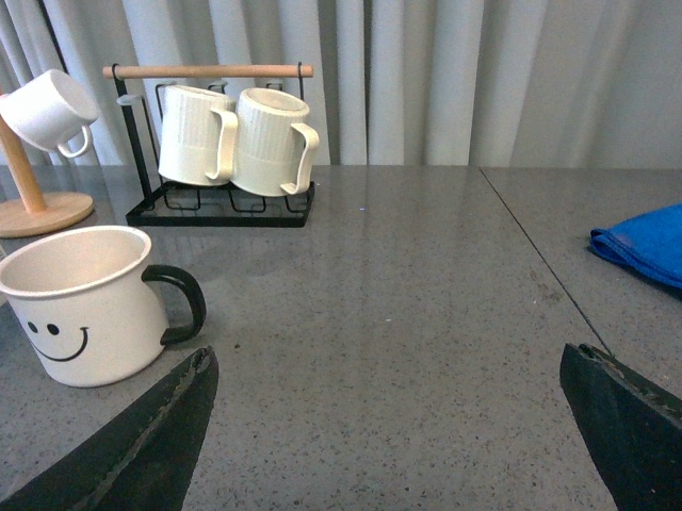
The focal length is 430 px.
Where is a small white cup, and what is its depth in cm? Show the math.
Position in the image: (199, 119)
Opposite edges: (194, 184), (202, 89)
Size in the image = √((202 − 194)² + (184 − 89)²) = 95 px
Real size ≈ 9.5 cm
Depth = focal length × real size / size in the image = 430 × 9.5 / 95 = 43.0 cm
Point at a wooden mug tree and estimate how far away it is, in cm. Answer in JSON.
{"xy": [36, 213], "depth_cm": 50.6}
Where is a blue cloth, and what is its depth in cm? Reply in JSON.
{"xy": [645, 244], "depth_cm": 40.8}
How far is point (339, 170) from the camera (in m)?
0.673
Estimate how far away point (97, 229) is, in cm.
30.9
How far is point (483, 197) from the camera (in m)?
0.580
